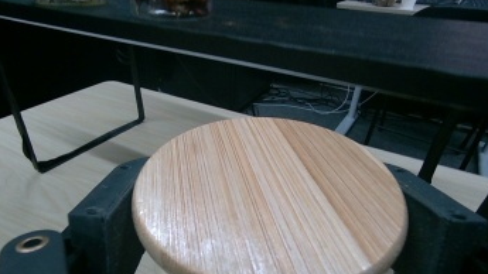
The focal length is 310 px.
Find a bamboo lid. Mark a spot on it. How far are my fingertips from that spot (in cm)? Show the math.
Where the fingertips would meet: pixel (252, 174), depth ≈ 11.2 cm
Bamboo lid: pixel (269, 208), depth ≈ 6.1 cm
Ahead = object depth − fingertip depth = 6.1 − 11.2 = -5.1 cm
Right of the fingertips ≈ -0.1 cm
Down from the fingertips ≈ 0.4 cm
Distance = √(ahead² + right² + down²) = √((-5.1)² + (-0.1)² + 0.4²) = 5.1 cm
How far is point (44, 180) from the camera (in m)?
0.41
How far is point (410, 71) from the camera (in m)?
0.15
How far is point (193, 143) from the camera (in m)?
0.08
